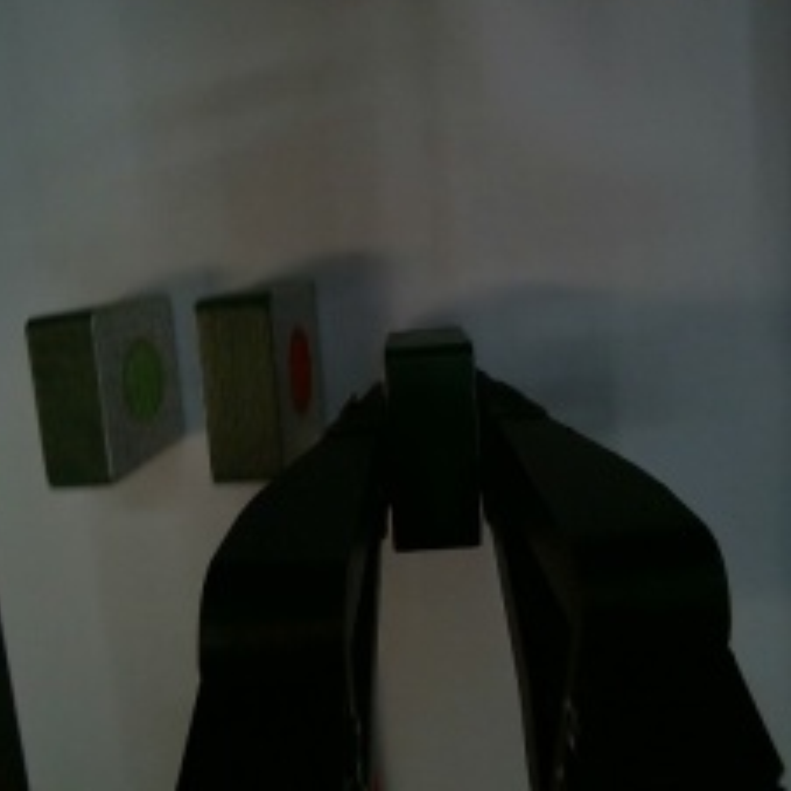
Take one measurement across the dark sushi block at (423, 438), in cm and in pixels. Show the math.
Physical size ≈ 1.7 cm
Endpoints: (391, 440), (479, 437)
Size in pixels = √((479 − 391)² + (440 − 437)²) = 88 px
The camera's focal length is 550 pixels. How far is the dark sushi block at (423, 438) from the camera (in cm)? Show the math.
Depth = focal length × physical size ÷ size in pixels = 550 × 1.7 ÷ 88 = 10.6 cm
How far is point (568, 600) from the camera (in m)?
0.076
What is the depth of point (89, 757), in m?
0.201
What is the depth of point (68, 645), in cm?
19.8
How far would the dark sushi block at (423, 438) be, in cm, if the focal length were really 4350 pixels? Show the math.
Depth = focal length × physical size ÷ size in pixels = 4350 × 1.7 ÷ 88 = 84.0 cm
